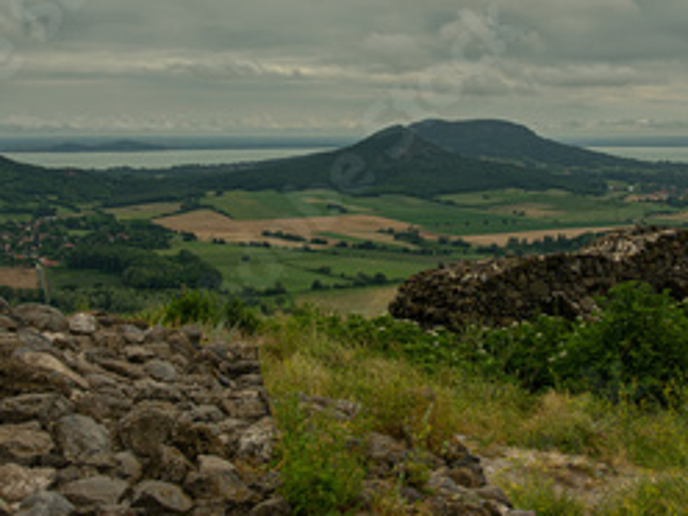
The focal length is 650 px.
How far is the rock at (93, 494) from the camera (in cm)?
366.0
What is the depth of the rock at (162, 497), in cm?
369.0
